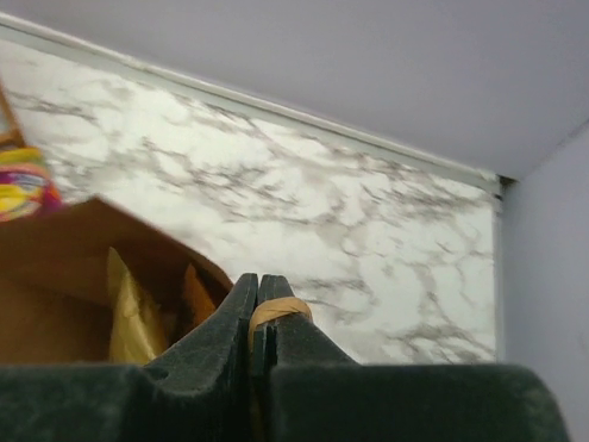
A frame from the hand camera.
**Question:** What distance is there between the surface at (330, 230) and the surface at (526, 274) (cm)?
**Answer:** 26.1 centimetres

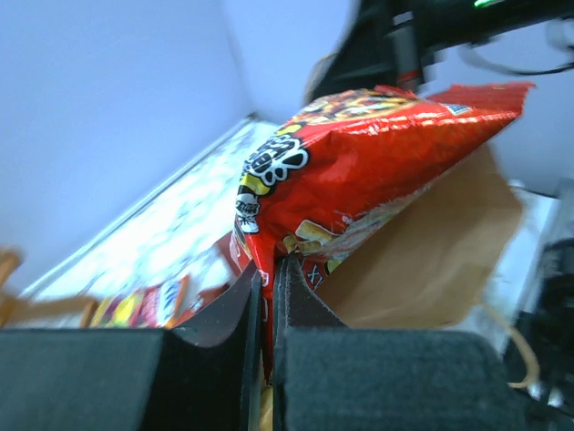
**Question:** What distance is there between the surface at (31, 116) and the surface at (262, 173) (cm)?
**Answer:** 66.8 centimetres

